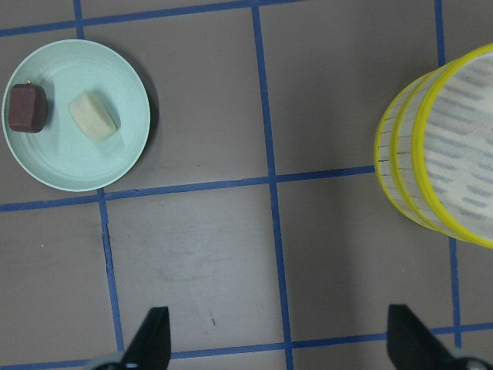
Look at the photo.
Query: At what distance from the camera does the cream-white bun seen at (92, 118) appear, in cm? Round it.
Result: About 45 cm.
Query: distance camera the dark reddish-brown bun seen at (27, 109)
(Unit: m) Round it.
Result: About 0.45 m.
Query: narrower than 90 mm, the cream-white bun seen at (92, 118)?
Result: Yes.
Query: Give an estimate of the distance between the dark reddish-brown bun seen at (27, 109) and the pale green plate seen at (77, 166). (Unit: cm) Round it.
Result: About 9 cm.
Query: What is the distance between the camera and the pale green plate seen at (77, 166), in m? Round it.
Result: About 0.50 m.
